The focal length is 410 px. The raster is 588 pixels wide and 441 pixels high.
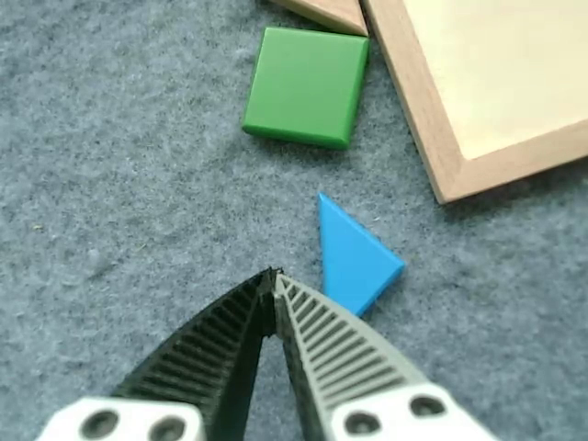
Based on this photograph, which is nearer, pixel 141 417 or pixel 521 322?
pixel 141 417

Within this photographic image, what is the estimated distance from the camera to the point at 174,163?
0.486ft

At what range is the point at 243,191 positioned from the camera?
143mm

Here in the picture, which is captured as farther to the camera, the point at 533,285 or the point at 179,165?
the point at 179,165

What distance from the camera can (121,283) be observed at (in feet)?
0.485

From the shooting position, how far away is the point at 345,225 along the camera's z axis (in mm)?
128

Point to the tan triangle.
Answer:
(326, 12)

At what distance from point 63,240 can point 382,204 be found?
115mm

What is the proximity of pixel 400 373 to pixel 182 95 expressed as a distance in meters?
0.118

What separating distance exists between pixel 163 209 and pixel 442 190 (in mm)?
94

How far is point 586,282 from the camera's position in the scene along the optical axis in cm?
12.3

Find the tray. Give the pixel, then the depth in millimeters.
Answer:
[423,138], 126 millimeters

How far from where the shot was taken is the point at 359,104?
13.9 cm

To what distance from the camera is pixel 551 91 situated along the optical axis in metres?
0.126

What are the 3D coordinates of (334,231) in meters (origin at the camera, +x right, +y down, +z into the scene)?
(0.013, 0.004, 0.128)

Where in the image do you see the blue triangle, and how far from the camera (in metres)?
(354, 258), 0.126 metres

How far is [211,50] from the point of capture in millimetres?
149

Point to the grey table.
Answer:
[111,184]

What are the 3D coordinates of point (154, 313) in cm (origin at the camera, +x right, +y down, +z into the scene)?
(-4.8, 3.3, 14.5)

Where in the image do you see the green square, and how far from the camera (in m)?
(308, 84), 0.132 m

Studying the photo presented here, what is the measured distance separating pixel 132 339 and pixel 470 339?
0.368 ft

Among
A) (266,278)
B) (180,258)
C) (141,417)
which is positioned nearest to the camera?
(141,417)
